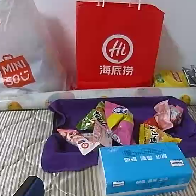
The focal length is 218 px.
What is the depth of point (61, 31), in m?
0.609
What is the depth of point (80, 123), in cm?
50.0
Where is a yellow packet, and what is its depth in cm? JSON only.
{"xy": [171, 79], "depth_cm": 70.8}
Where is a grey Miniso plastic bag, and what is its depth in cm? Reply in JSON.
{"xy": [8, 51], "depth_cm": 46.5}
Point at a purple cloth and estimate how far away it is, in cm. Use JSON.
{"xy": [68, 157], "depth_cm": 39.4}
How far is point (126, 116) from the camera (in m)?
0.448
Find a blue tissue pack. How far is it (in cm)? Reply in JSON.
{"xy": [144, 171], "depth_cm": 35.3}
